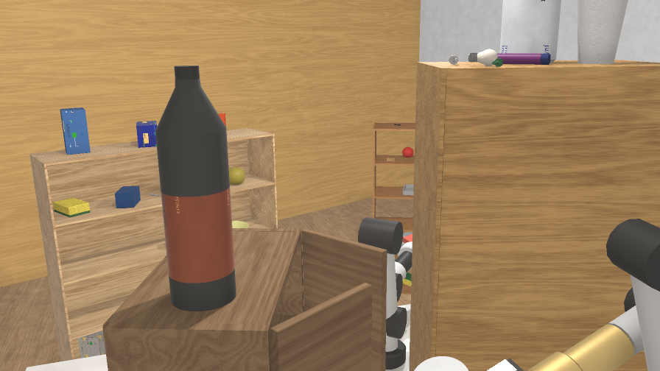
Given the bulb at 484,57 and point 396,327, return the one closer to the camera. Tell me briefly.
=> Going with the bulb at 484,57.
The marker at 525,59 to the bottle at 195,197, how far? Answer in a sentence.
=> That's roughly 52.8cm.
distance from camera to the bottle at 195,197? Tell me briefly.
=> 68.7cm, roughly.
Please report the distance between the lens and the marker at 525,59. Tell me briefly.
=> Maybe 84.2cm.
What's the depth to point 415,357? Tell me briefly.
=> 104.5cm or so.
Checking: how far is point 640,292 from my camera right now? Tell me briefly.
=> Somewhere near 59.1cm.
